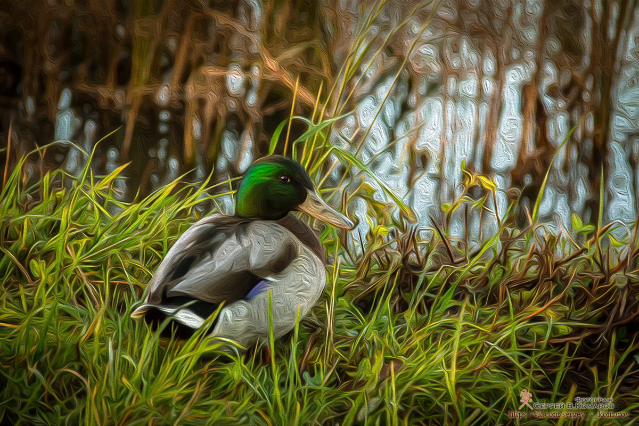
1. Give me the range from the camera to the mallard duck. Give it in inches. Tell me briefly.
I'd say 27.2 inches.
